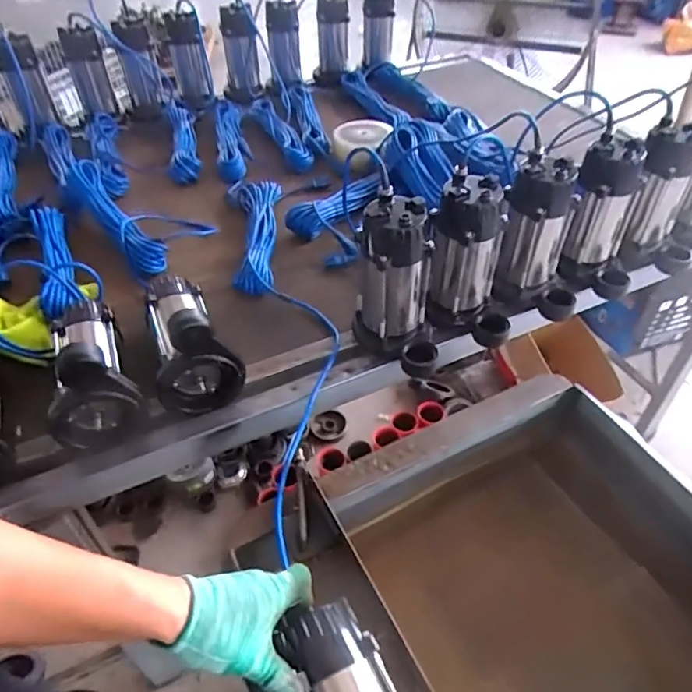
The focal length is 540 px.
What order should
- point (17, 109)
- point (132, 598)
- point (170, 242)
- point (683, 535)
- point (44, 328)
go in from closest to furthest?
point (132, 598) → point (683, 535) → point (44, 328) → point (170, 242) → point (17, 109)

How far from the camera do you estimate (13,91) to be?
4.042 feet

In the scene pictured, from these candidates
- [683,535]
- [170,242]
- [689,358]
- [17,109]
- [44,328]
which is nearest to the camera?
[683,535]

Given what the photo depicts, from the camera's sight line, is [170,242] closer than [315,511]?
No

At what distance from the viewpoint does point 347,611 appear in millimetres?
529

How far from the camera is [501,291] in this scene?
2.983 ft

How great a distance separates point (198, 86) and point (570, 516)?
1.518 meters

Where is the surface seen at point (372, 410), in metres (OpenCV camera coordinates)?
(0.082, 0.202, 1.696)

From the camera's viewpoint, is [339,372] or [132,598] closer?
[132,598]

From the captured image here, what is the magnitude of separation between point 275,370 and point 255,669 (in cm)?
46.6

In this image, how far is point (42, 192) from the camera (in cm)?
120.3

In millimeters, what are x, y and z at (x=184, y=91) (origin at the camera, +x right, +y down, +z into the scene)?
(-498, -783, 1665)

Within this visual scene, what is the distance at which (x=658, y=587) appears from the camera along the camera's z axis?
2.422ft

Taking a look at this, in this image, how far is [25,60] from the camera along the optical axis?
1240mm

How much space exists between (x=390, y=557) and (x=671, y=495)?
408mm

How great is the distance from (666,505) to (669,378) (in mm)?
861

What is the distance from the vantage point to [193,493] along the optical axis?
4.980 feet

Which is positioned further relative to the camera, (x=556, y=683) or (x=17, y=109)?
(x=17, y=109)

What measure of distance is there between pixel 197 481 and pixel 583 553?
104.9cm

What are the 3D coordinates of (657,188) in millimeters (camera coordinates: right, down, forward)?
(535, -270, 929)

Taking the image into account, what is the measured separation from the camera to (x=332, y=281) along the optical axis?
1025mm

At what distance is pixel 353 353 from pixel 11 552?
0.565 m

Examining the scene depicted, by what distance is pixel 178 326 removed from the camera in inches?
27.30
